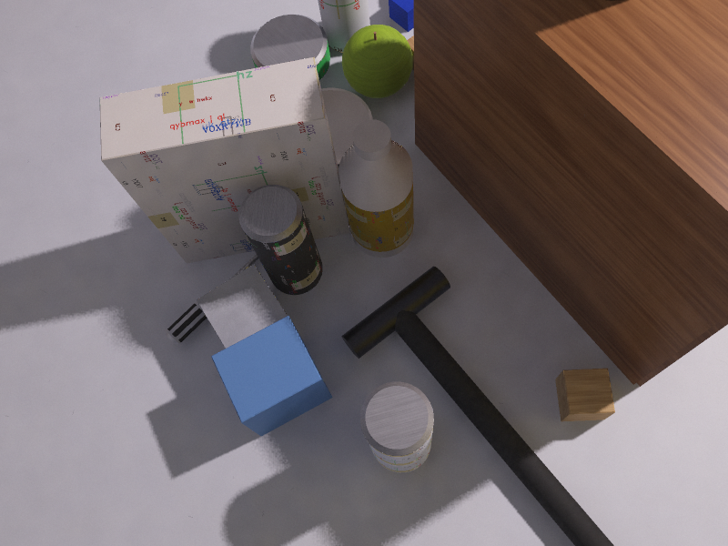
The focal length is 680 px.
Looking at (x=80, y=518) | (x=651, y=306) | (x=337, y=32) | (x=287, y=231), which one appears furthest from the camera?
(x=337, y=32)

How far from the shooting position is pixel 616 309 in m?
0.554

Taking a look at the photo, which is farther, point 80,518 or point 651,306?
point 80,518

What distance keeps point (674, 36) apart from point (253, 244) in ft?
1.120

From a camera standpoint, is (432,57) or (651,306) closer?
(651,306)

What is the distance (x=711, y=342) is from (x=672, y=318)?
17.0 centimetres

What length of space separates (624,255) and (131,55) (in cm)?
60.2

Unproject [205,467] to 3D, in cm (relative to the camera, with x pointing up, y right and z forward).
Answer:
(-17.6, -14.3, 61.7)

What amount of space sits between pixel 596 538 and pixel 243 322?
342 mm

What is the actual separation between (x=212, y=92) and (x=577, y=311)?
0.370 m

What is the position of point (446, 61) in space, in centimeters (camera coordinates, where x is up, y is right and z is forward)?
(17.0, 6.6, 54.8)

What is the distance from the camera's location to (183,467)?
618 millimetres

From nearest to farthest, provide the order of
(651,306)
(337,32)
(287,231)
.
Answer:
(651,306)
(287,231)
(337,32)

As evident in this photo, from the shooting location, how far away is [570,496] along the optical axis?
1.855 ft

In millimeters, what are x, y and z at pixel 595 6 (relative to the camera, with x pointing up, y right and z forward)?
(166, 145, 426)

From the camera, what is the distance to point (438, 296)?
2.114ft

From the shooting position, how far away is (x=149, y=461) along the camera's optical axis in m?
0.622

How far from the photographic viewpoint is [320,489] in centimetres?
60.2

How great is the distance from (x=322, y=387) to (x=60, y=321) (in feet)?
0.946

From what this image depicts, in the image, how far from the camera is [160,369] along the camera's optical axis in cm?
65.4

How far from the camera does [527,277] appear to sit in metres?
0.660

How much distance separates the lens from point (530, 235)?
2.002 ft
